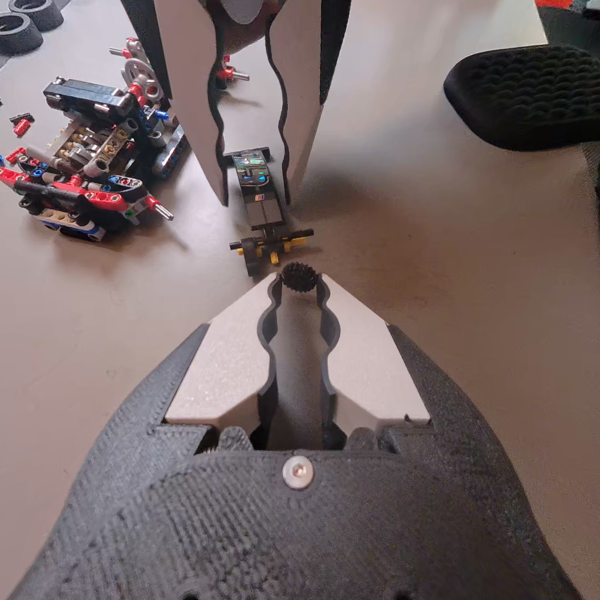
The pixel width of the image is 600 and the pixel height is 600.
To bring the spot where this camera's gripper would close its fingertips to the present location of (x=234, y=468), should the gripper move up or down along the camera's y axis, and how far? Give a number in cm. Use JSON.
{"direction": "down", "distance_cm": 4.8}

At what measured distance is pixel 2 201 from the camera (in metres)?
0.188

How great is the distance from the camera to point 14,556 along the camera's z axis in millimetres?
116

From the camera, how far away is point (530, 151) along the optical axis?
0.235 meters

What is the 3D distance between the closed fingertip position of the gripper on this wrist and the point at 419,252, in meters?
0.099

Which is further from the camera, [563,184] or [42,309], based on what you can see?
[563,184]

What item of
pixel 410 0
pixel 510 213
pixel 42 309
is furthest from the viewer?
pixel 410 0

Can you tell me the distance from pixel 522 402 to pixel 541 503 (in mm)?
50

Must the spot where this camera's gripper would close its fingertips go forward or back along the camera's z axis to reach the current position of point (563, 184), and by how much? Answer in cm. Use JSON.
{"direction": "forward", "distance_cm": 6.9}

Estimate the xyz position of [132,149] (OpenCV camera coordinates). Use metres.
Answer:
(-0.126, -0.114, 0.190)

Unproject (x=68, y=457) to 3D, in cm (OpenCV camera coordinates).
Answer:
(-12.1, 8.2, 13.1)

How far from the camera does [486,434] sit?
0.061 meters

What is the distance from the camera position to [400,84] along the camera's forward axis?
265mm

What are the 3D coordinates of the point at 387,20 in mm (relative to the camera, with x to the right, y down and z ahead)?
(108, -345, 311)

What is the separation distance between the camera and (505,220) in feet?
0.669

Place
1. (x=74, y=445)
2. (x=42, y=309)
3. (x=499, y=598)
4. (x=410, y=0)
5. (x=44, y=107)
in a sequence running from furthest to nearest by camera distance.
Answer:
1. (x=410, y=0)
2. (x=44, y=107)
3. (x=42, y=309)
4. (x=74, y=445)
5. (x=499, y=598)

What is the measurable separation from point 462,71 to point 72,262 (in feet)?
1.259

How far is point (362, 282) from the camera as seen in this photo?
177 millimetres

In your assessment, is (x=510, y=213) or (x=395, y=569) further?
(x=510, y=213)

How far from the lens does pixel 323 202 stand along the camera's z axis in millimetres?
203

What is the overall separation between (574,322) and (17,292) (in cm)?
37.2

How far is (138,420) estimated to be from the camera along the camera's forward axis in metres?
0.063

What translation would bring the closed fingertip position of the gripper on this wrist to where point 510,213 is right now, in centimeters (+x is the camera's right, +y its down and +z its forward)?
(17.2, -5.6, 5.4)

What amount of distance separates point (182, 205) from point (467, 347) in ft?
0.747

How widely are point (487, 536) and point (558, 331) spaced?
0.193m

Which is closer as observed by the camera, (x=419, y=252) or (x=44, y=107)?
(x=419, y=252)

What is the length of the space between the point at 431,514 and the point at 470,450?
0.81 inches
